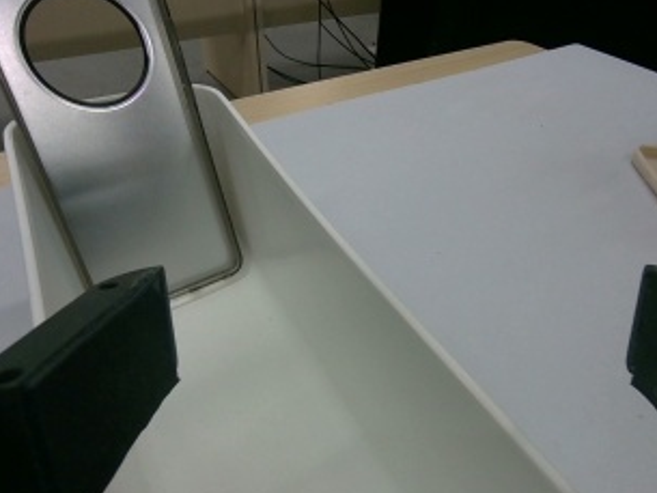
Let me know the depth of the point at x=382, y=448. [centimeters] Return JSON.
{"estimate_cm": 18.9}
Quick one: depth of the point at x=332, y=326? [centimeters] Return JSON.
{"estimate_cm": 19.3}
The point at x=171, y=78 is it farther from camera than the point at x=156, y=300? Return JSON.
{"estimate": true}
